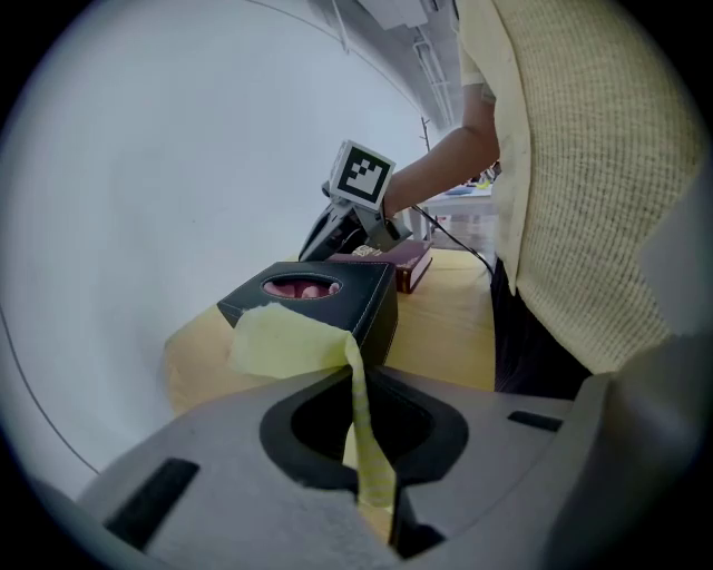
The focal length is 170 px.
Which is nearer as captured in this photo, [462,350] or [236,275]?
[462,350]

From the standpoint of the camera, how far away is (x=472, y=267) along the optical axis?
0.33 m

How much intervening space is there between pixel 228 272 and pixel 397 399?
546 millimetres

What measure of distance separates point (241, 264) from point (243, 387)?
401 millimetres

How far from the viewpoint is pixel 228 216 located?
408 millimetres

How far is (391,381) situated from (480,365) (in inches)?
5.90

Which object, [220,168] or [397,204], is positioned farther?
[220,168]

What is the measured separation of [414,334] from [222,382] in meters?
0.29

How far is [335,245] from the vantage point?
229 millimetres

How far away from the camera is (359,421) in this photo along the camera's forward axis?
0.08 meters

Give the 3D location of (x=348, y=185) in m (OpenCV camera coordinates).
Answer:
(-0.010, -0.115, 0.179)

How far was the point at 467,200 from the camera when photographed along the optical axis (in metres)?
0.99

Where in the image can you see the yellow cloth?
(283, 341)

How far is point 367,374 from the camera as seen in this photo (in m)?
0.10

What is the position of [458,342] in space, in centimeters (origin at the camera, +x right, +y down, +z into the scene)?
(13.0, 7.5, 19.0)

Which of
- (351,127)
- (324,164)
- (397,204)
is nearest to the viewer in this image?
(397,204)

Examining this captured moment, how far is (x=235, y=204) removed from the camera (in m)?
0.42

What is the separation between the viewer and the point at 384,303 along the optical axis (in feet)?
0.52
